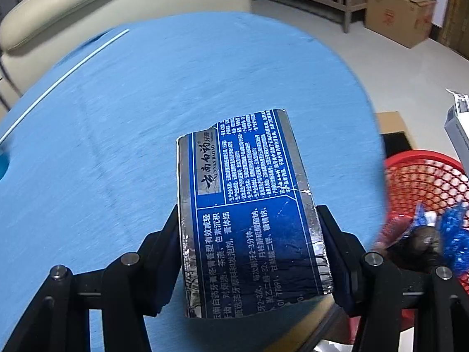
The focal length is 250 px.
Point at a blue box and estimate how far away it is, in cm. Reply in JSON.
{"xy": [252, 243], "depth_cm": 8.4}
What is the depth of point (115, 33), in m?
0.609
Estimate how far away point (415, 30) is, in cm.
139.8
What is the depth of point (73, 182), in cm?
27.1
